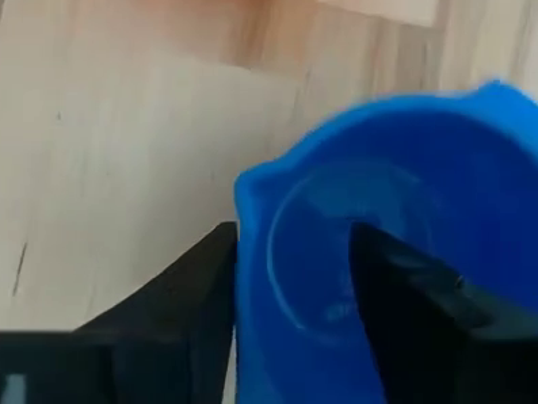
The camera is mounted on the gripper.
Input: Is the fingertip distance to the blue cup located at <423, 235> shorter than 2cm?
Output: nope
